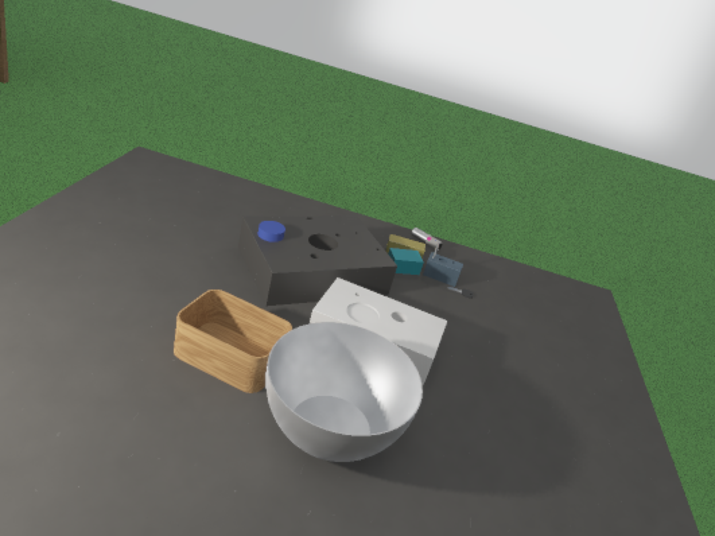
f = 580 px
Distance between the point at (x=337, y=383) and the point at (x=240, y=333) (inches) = 6
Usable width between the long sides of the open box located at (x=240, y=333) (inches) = 3
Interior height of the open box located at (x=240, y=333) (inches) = 2
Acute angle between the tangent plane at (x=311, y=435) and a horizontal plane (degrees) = 82
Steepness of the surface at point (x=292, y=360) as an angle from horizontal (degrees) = 68
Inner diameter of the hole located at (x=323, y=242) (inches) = 2
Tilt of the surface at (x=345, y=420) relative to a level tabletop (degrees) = 0
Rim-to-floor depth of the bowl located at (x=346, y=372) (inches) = 3
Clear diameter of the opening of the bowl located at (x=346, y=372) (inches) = 7
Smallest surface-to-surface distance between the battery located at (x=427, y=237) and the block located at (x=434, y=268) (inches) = 3
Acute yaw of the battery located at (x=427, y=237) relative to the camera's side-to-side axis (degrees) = 40
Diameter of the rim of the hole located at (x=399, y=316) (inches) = 1
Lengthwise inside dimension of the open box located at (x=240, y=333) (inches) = 5
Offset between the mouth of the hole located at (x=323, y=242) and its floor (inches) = 1
